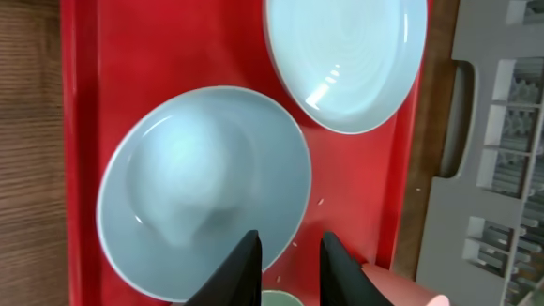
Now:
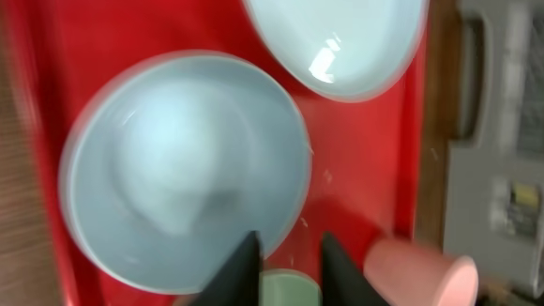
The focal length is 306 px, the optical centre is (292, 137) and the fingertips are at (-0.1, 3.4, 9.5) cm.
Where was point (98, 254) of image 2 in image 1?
[112, 255]
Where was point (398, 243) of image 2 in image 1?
[378, 268]
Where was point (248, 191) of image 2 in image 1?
[248, 208]
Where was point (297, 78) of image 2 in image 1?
[304, 110]
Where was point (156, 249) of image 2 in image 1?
[160, 257]
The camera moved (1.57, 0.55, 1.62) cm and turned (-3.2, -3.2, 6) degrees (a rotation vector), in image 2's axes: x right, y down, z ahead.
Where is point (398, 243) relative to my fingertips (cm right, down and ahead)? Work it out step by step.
Match in image 1: (378, 268)
Lens distortion: small
Without the rotation = (378, 268) rotated by (3.2, 3.2, -6) degrees = (407, 240)
Shift in x = 407 - 398 = 9 px, too small to triangulate
Depth by eye ≈ 30.0 cm
Right of the camera = (x - centre x) * depth / focal length = (398 - 292) * 30.0 / 306 = 10.4 cm
Down from the camera = (y - centre y) * depth / focal length = (243 - 137) * 30.0 / 306 = 10.4 cm
Offset = (right, down, depth) - fingertips = (10.4, 10.4, 30.0) - (-0.1, 3.4, 9.5) = (10.5, 7.0, 20.5) cm
If I closed now, would that point be between the fingertips? no
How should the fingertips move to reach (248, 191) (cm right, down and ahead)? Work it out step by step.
Match in image 1: (248, 208)
Lens distortion: small
Without the rotation = (248, 208) rotated by (3.2, 3.2, -6) degrees = (272, 193)
Shift in x = 272 - 248 = 24 px
Pixels from centre = 272 - 292 = -20 px
Depth = (focal length * move right - pixels from centre * move ahead) / shift = (306 * 1.57 - (-20) * 1.62) / 24 = (480.42 - (-32.4)) / 24 = 512.82 / 24 = 21.4 cm
Right of the camera = (x - centre x) * depth / focal length = (248 - 292) * 21.4 / 306 = -3.1 cm
Down from the camera = (y - centre y) * depth / focal length = (191 - 137) * 21.4 / 306 = 3.8 cm
Offset = (right, down, depth) - fingertips = (-3.1, 3.8, 21.4) - (-0.1, 3.4, 9.5) = (-3.0, 0.4, 11.9) cm
If I closed now, would that point be between the fingertips? no
